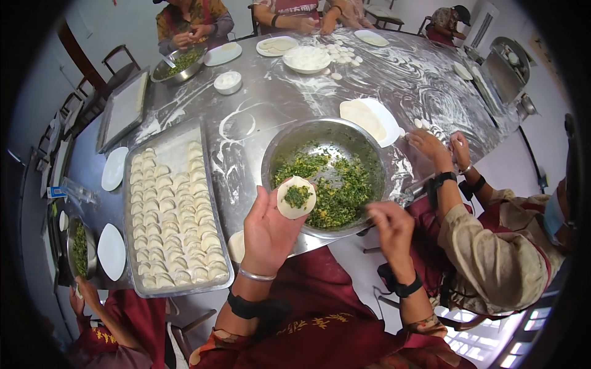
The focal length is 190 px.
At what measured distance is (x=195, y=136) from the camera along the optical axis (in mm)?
527

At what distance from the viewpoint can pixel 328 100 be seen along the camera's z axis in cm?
57.5

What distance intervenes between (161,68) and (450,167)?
1190mm

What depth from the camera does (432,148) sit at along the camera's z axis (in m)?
0.393

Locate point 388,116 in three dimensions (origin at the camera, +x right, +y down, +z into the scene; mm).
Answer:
(304, -206, 524)

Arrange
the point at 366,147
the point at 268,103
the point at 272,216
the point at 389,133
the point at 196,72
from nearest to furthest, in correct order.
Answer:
the point at 272,216, the point at 366,147, the point at 389,133, the point at 268,103, the point at 196,72

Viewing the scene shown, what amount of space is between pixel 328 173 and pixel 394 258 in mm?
276

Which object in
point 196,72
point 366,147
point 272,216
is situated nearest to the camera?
point 272,216

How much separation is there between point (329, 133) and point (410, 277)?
387mm

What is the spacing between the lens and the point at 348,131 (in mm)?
453

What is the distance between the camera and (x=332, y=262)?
0.505 m

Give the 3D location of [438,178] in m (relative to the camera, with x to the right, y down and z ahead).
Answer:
(0.347, -0.007, 0.353)

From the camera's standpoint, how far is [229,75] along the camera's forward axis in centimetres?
57.6

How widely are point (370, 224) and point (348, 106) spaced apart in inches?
14.48

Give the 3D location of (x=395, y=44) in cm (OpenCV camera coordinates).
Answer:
(60.8, -81.5, 78.0)

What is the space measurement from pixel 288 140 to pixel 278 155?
47 millimetres

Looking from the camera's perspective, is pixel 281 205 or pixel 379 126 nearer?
pixel 281 205

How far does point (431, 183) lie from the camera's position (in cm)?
38.8

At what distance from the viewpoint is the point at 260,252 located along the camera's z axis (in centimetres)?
24.9

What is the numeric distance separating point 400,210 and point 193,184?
18.85 inches

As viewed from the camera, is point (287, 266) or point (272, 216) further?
point (287, 266)

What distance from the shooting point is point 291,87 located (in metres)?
0.601

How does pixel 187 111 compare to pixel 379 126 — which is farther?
pixel 187 111
